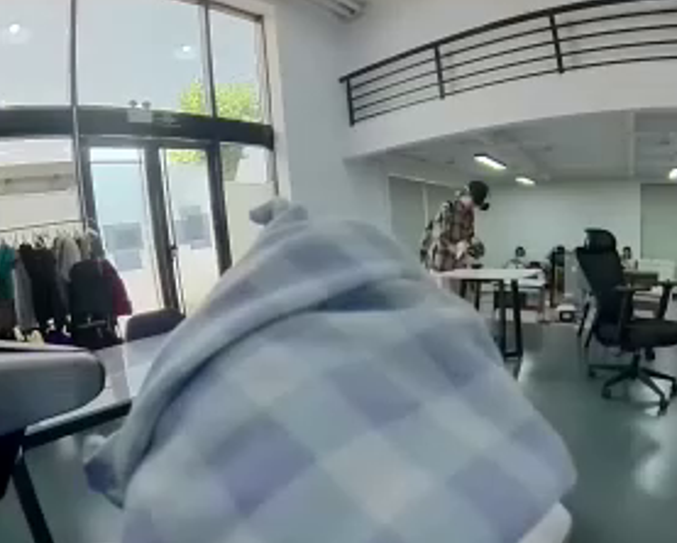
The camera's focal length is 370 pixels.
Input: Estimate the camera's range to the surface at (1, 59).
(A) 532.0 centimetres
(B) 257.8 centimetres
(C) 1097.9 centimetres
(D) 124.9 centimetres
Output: B
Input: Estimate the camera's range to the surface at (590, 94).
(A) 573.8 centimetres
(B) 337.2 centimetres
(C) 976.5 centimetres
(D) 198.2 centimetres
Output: B
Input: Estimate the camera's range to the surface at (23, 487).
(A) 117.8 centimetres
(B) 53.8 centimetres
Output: B
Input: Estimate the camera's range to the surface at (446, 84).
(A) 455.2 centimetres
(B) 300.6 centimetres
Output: A
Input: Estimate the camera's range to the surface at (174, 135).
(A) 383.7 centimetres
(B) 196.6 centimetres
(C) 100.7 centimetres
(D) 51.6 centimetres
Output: A
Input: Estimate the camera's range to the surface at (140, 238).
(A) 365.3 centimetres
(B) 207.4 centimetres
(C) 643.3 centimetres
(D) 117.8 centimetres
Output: A
